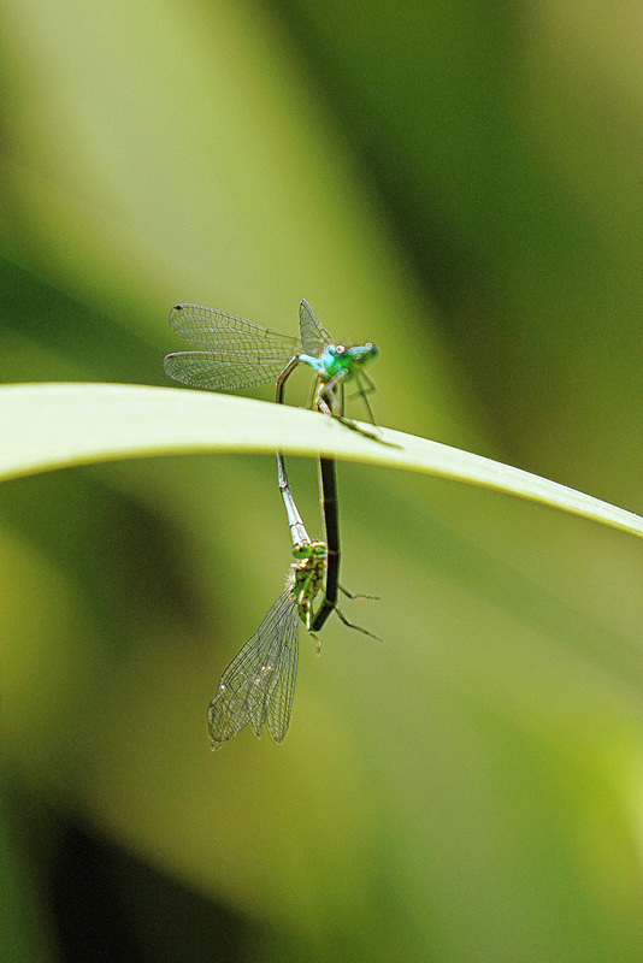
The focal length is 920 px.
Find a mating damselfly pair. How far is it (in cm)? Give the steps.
Position in the image: (313, 561)
Opposite edges: (281, 738), (302, 301)
Apparent size = sqrt((302 - 281)^2 + (738 - 301)^2) = 438 px
Actual size ≈ 4.9 cm
Depth = focal length * actual size / apparent size = 920 * 4.9 / 438 = 10.3 cm
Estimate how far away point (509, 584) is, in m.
0.110
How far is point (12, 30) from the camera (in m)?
0.113
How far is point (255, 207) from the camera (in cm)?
12.6
